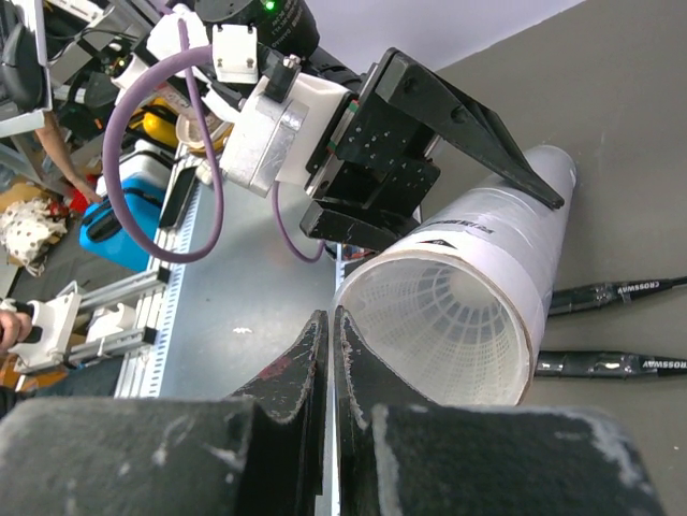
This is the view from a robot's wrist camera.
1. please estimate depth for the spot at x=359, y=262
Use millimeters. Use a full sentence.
In camera coordinates, the spot at x=359, y=262 has a depth of 574 mm.
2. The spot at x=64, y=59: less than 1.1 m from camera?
yes
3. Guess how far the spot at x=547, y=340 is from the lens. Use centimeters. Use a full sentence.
The distance between the lens and the spot at x=547, y=340 is 41.0 cm.
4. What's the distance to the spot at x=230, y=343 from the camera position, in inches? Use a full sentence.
The depth of the spot at x=230, y=343 is 25.3 in.
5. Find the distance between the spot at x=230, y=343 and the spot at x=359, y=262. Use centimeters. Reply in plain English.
Straight-line distance, the spot at x=230, y=343 to the spot at x=359, y=262: 24.1 cm.
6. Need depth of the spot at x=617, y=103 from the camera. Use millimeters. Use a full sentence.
Relative to the camera, the spot at x=617, y=103 sits at a depth of 473 mm.
